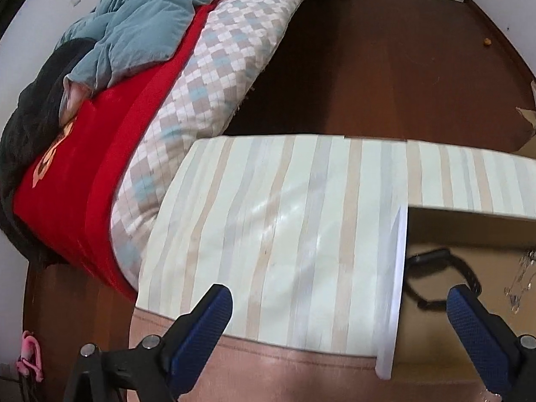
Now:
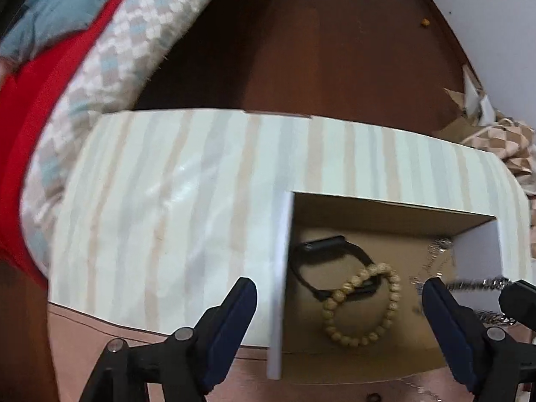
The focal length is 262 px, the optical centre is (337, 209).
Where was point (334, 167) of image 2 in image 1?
[433, 186]
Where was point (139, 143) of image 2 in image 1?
[241, 165]
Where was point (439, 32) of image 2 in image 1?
[502, 50]
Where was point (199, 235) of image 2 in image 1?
[308, 249]
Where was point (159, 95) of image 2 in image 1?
[245, 124]
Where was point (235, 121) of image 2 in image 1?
[337, 145]
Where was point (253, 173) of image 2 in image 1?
[359, 193]
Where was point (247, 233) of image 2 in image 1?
[356, 248]
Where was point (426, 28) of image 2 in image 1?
[488, 47]
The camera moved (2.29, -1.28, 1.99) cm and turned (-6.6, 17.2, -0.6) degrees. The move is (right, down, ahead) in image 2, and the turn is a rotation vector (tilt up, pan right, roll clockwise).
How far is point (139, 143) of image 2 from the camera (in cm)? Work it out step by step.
Match in image 1: (241, 165)
Lens distortion: too large to triangulate
Depth by eye ≈ 21.6 cm
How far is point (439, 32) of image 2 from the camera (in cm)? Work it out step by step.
Match in image 1: (502, 50)
Lens distortion: too large to triangulate
Depth by eye ≈ 121.9 cm
